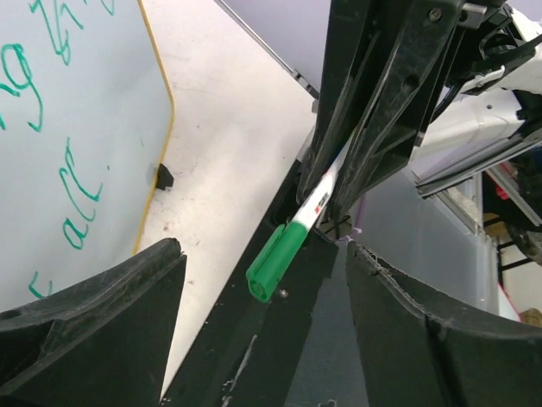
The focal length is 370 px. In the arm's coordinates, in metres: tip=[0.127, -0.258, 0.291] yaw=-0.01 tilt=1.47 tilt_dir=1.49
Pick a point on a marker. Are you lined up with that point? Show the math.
Marker: at (265, 272)
Where the gripper would land if lowered straight down: (92, 351)
Gap right in the picture ≈ 0.009 m
Gap up in the picture ≈ -0.005 m (measured in the arm's xy plane; from this camera angle, the point appears above the landing spot)
Picture right, in the arm's axes = (cos(yaw), sin(yaw)) = (cos(-0.01), sin(-0.01)) = (1.000, -0.010)
Picture up, in the arm's axes = (-sin(yaw), cos(yaw)) = (0.010, 1.000)
Move = gap right × picture right + gap up × picture up = 0.009 × (1.000, -0.010) + (-0.005) × (0.010, 1.000) = (0.009, -0.005) m
New position = tip + move = (0.127, -0.258) + (0.009, -0.005) = (0.136, -0.263) m
Length of the move = √(0.009² + (-0.005)²) = 0.010 m
Lined up (within 0.02 m)? 0.010 < 0.02, so yes
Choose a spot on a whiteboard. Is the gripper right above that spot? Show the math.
Whiteboard: at (41, 102)
Where the gripper would land if lowered straight down: (92, 351)
Gap right in the picture ≈ -0.100 m
Gap up in the picture ≈ 0.109 m
Picture right, in the arm's axes = (cos(yaw), sin(yaw)) = (cos(-0.01), sin(-0.01)) = (1.000, -0.010)
Picture up, in the arm's axes = (-sin(yaw), cos(yaw)) = (0.010, 1.000)
Move = gap right × picture right + gap up × picture up = -0.100 × (1.000, -0.010) + 0.109 × (0.010, 1.000) = (-0.099, 0.110) m
New position = tip + move = (0.127, -0.258) + (-0.099, 0.110) = (0.028, -0.148) m
Length of the move = √((-0.099)² + 0.110²) = 0.148 m
Lined up (within 0.02 m)? 0.148 ≥ 0.02, so no
